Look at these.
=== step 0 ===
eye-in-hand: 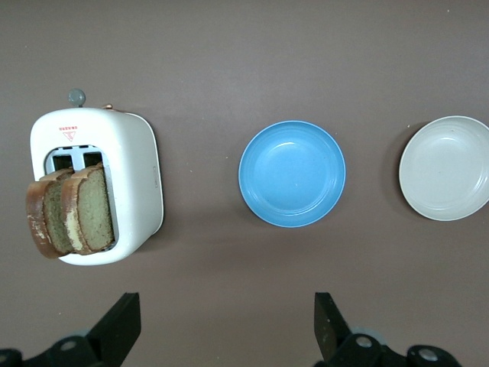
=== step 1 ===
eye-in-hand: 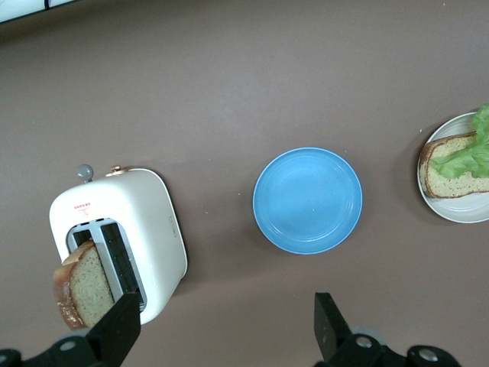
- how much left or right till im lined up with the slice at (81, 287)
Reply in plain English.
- With respect to the gripper tips, the lateral displacement of the slice at (81, 287) is 20.1 cm left.
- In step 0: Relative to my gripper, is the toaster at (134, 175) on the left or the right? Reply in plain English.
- Horizontally, the toaster at (134, 175) is offset from the gripper to the left.
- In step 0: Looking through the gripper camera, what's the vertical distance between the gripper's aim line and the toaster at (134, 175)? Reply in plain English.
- In the gripper's frame, the toaster at (134, 175) sits relative to its pointing line, up or down, at 5.4 cm up.
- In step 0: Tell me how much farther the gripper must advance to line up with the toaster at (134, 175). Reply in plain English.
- Depth-wise, along the approach, the toaster at (134, 175) lies in front of the fingers by 26.9 cm.
